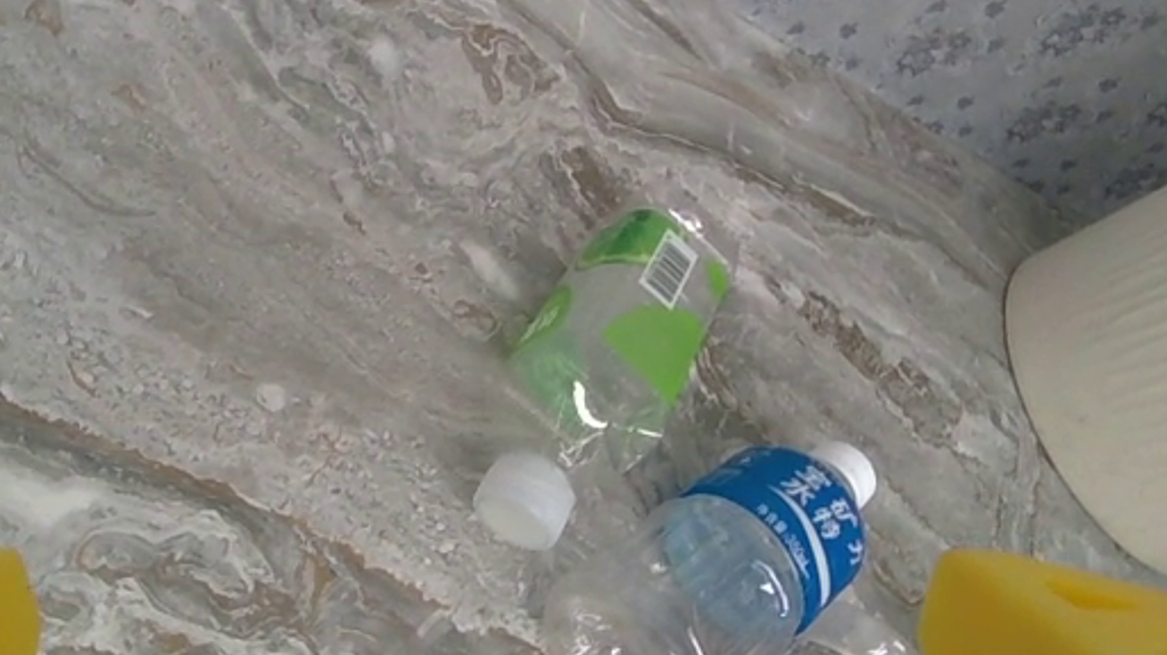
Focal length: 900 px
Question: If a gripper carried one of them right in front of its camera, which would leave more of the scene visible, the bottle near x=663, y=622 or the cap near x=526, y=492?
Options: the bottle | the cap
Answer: the cap

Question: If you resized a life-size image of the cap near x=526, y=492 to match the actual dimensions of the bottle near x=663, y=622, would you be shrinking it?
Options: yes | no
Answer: no

